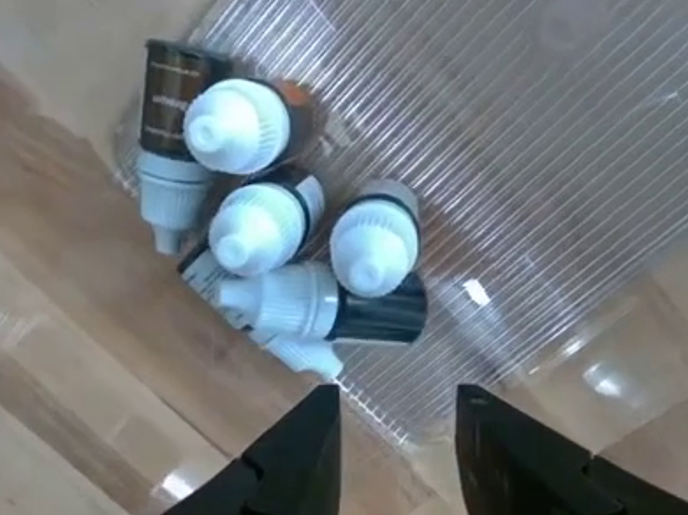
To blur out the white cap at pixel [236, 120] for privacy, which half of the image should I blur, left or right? left
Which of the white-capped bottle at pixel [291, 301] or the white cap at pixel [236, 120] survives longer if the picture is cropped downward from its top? the white-capped bottle
